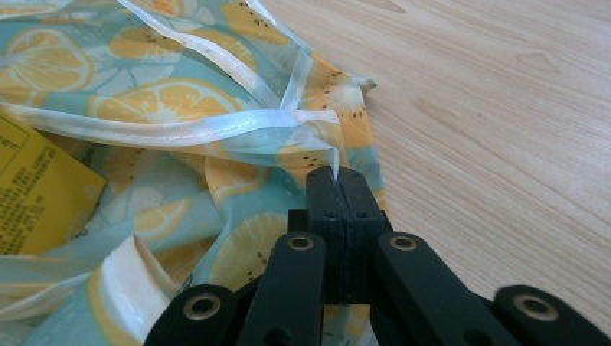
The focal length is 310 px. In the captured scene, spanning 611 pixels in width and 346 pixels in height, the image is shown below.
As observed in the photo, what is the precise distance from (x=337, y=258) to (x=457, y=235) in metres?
0.067

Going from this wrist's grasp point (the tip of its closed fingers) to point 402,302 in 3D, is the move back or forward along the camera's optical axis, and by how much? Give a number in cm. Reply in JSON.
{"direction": "back", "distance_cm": 5.5}

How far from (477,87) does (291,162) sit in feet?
0.354

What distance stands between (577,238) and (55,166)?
0.196 meters

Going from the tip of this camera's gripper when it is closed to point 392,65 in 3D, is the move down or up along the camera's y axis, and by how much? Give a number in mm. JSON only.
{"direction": "up", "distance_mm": 61}

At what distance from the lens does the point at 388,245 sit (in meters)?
0.070

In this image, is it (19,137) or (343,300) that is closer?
(343,300)

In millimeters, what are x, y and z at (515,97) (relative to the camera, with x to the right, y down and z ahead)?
(100, -36, 148)

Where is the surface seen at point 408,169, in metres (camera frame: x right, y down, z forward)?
(0.044, -0.001, 0.134)

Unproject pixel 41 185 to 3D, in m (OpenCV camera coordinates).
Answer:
(-0.092, 0.004, 0.108)

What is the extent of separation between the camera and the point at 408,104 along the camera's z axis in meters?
0.148

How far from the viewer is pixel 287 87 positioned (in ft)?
0.454

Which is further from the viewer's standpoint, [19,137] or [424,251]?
[19,137]

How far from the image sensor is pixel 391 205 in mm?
127

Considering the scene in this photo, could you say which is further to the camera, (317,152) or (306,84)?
(306,84)

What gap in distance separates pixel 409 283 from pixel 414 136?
0.096m

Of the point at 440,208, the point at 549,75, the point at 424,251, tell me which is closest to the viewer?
the point at 424,251

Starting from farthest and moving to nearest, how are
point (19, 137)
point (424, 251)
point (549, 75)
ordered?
point (549, 75) → point (19, 137) → point (424, 251)

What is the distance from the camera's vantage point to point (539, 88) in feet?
0.492

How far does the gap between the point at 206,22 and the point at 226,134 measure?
9.5cm

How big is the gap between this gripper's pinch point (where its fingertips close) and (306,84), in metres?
0.052

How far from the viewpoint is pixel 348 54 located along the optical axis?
0.535ft

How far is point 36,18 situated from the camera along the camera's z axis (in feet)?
0.548

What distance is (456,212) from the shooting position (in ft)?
0.410

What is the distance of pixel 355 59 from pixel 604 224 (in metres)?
0.126

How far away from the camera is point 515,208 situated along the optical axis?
12.5 cm

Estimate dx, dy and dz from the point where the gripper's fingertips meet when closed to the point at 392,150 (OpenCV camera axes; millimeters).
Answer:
(30, -16, 26)
